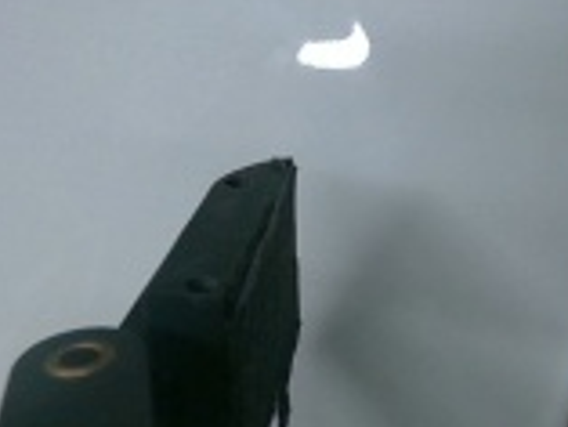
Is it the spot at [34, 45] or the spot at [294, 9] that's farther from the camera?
The spot at [34, 45].

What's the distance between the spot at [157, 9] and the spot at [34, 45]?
Roughly 3 cm.

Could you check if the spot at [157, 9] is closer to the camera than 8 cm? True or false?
False.

